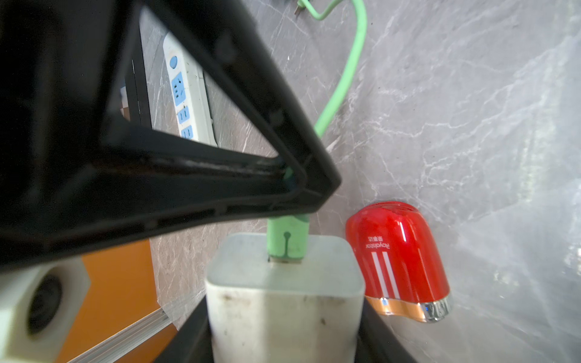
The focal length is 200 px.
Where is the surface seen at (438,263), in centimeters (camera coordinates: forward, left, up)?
(12.2, -9.3, -4.8)

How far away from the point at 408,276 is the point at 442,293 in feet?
0.06

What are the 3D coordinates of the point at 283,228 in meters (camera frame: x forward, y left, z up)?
(0.073, 0.000, -0.017)

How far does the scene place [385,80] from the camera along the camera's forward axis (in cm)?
14.3

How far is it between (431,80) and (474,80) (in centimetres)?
2.1

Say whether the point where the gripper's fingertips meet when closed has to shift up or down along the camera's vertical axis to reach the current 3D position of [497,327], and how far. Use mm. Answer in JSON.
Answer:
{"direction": "down", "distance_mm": 35}

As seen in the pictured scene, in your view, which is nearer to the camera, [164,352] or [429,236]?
[164,352]

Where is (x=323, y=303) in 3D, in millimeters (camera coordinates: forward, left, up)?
(65, -12, -37)

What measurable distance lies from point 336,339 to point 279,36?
218 millimetres

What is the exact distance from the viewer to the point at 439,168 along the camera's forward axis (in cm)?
13.1

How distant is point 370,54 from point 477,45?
0.06 meters

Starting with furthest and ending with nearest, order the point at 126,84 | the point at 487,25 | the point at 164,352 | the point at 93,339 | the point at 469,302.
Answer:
the point at 93,339 > the point at 126,84 > the point at 469,302 > the point at 487,25 > the point at 164,352

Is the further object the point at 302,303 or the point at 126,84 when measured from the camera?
the point at 126,84

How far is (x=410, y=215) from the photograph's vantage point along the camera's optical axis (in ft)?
0.42

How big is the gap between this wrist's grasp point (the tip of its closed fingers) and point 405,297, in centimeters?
8.1

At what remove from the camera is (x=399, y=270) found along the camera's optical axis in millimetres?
125

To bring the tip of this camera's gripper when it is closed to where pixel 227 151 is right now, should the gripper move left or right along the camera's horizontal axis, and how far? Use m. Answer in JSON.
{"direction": "left", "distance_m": 0.018}

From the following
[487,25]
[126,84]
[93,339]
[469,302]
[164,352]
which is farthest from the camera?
[93,339]

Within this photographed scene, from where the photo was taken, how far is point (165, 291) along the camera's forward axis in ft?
1.77

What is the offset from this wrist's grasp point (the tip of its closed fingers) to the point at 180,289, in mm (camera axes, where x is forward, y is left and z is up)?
(370, 238, -189)

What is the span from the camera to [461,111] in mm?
121

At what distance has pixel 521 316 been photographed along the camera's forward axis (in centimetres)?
11.7

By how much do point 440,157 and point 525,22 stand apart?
0.227 feet

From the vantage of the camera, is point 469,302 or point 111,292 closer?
point 469,302

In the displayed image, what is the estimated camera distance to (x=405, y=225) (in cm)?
12.5

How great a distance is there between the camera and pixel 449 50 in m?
0.12

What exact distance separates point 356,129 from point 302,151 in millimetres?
127
